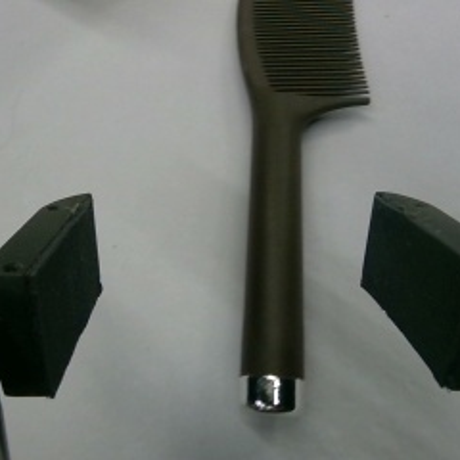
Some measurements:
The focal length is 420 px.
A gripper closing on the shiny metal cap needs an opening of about 1.0 centimeters.
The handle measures 1.7 centimeters across.
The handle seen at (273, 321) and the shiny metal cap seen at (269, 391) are 2.0 centimeters apart.
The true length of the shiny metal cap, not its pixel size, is 1.7 centimeters.
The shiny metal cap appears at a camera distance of 12.0 centimeters.
